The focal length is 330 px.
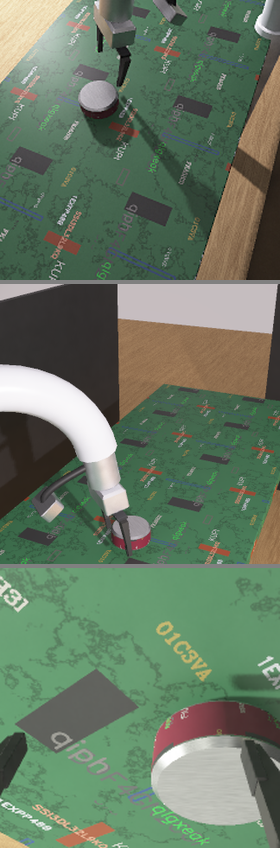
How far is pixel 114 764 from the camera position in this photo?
0.824ft

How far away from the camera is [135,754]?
240mm

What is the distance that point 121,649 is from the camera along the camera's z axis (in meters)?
0.179

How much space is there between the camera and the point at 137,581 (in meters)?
0.150

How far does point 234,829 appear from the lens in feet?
0.972

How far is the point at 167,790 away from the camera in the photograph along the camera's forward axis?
0.667 feet

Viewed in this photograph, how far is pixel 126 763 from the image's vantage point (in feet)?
0.815
